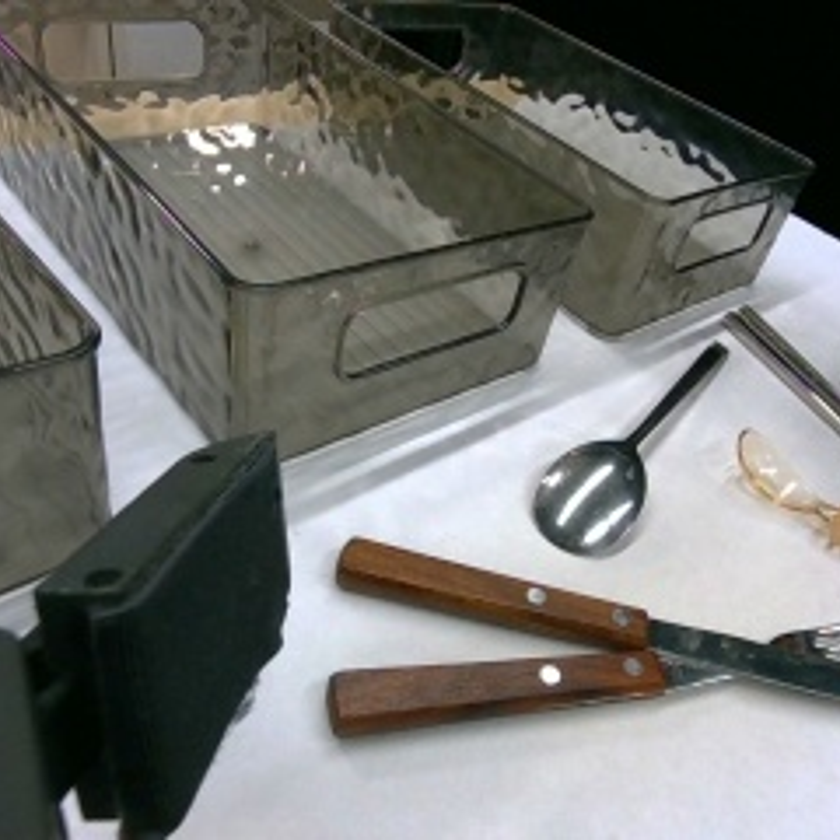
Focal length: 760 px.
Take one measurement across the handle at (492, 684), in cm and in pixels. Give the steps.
True size: about 9.7 cm
Endpoints: (331, 706), (661, 663)
Apparent size = sqrt((661 - 331)^2 + (706 - 663)^2) = 333 px
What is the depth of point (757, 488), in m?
0.319
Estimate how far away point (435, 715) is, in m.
0.204
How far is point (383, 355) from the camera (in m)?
0.321
